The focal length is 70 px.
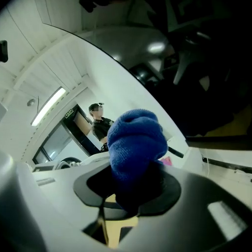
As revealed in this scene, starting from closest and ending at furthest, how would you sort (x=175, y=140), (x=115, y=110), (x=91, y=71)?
(x=175, y=140) → (x=91, y=71) → (x=115, y=110)

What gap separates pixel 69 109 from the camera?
89.32 inches

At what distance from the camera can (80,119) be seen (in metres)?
2.579

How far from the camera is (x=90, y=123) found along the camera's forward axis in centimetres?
254.7

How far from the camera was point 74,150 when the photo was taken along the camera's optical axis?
7.621 ft

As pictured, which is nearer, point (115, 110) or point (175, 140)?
point (175, 140)

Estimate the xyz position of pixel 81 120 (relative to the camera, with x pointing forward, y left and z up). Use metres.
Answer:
(2.586, 1.656, 0.189)

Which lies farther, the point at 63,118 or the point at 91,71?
the point at 63,118

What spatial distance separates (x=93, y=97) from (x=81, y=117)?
899mm

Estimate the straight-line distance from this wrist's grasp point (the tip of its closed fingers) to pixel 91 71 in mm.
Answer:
2150

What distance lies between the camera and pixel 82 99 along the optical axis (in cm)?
217.6

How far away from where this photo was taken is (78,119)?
2601 millimetres

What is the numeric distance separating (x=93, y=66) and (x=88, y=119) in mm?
1782

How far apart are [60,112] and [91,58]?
198.2 cm

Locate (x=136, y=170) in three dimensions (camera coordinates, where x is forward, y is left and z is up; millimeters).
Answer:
(68, -10, -44)

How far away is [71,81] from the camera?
171.7cm

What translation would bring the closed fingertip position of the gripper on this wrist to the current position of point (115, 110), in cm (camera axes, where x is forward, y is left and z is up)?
(209.0, 31.5, 50.0)

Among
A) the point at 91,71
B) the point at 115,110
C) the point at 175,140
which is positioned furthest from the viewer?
the point at 115,110

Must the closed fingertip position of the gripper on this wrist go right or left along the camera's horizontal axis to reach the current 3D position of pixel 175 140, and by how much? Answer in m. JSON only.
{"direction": "right", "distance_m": 0.591}

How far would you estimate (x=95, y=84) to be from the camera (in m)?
1.962

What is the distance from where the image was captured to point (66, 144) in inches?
91.43

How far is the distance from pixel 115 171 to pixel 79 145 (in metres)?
2.834

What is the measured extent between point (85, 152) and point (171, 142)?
2627 mm

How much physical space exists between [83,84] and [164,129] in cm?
266.6

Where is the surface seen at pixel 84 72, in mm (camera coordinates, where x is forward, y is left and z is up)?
(1787, 1257, 1587)
